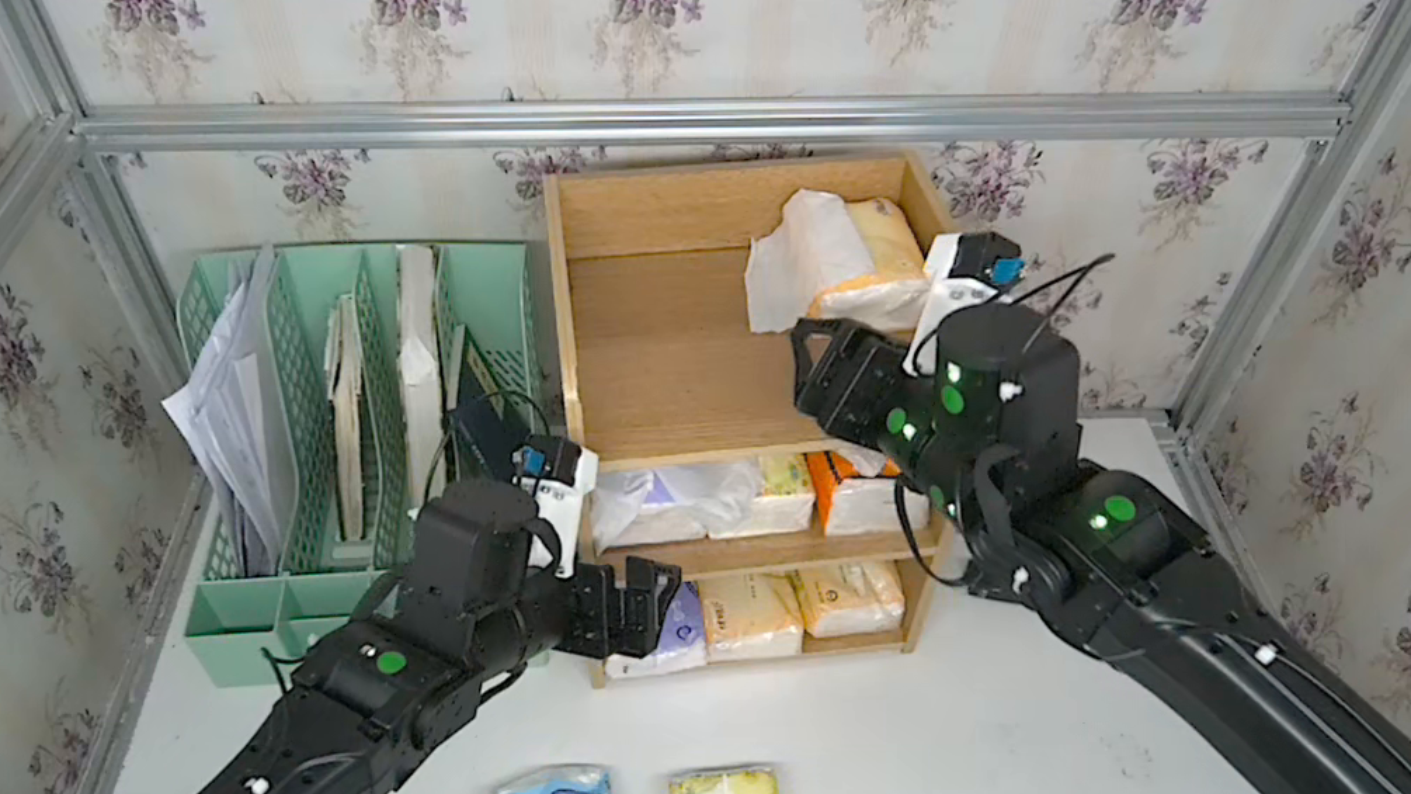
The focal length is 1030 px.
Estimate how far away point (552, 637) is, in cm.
69.3
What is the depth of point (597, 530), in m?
0.840
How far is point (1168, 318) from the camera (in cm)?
118.1
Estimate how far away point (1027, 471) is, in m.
0.522
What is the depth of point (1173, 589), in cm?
48.8
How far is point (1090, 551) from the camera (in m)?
0.498
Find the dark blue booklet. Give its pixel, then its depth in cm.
(490, 446), 103.4 cm
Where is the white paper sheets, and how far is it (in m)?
(253, 468), 0.911 m
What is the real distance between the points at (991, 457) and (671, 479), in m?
0.362
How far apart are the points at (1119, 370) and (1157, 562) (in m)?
0.823
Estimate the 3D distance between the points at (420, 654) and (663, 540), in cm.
34.8
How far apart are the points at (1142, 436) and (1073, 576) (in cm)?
82.7
